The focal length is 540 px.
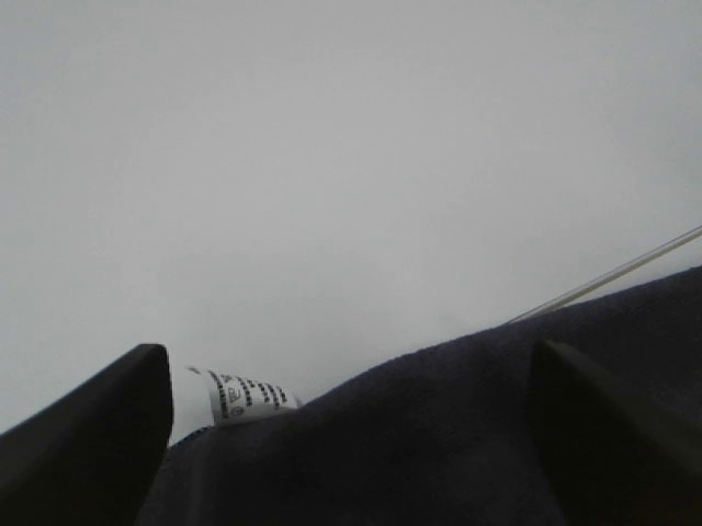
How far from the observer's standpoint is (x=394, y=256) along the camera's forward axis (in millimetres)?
236

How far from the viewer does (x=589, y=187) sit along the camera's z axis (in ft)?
0.84

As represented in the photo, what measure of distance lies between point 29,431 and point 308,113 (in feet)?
0.87

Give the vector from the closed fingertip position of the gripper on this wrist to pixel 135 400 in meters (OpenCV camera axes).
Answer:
(-0.039, -0.002, -0.020)

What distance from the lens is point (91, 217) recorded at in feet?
0.89

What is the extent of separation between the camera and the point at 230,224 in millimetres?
259

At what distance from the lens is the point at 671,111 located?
11.70 inches

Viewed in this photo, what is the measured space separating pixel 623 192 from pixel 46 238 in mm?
274

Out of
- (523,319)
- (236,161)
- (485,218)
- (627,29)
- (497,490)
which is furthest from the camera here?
(627,29)

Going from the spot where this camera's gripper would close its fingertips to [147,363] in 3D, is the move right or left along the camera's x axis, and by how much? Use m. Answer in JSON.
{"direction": "left", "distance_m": 0.039}

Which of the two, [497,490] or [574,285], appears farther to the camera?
[574,285]

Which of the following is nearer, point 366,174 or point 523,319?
point 523,319

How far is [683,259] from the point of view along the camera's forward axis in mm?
224

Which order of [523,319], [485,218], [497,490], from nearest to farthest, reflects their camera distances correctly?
[497,490], [523,319], [485,218]

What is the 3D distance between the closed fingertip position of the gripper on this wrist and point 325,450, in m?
0.07

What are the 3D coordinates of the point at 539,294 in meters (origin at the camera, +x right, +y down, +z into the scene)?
(0.076, 0.022, 0.216)

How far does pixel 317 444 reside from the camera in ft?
0.59

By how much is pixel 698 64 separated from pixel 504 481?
11.50 inches

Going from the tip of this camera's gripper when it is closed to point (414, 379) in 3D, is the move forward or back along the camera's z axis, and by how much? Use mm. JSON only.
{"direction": "forward", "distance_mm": 66}

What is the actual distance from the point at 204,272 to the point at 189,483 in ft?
0.30

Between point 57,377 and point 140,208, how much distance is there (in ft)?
0.31

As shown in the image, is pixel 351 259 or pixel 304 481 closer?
pixel 304 481

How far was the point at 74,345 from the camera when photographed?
217 mm

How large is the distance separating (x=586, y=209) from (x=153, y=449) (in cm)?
20.9

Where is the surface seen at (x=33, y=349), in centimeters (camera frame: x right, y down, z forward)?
(-12.5, 4.4, 21.7)

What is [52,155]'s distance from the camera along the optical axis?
1.025 feet

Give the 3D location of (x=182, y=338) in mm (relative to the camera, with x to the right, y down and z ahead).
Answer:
(-66, 39, 215)
